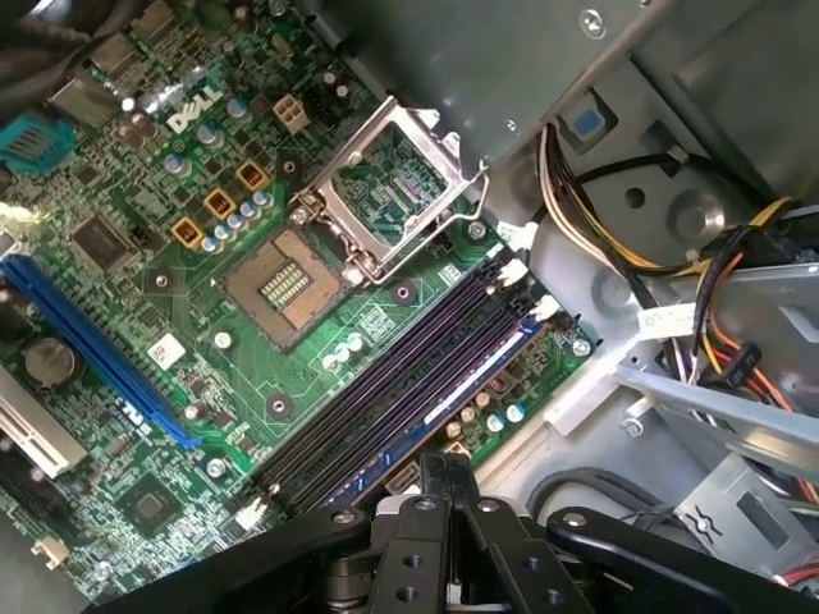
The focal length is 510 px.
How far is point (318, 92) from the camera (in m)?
0.22
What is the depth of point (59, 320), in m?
0.21
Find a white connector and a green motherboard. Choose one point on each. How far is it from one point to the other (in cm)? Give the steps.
White connector: pixel (27, 422), depth ~ 20.2 cm
Green motherboard: pixel (129, 227), depth ~ 21.7 cm
Offset across the image ~ 8.8 cm
Depth offset = 21.7 - 20.2 = 1.5 cm
Total distance = sqrt(offset across the image**2 + depth offset**2) = sqrt(8.8**2 + 1.5**2) = 8.9 cm
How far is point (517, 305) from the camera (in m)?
0.21
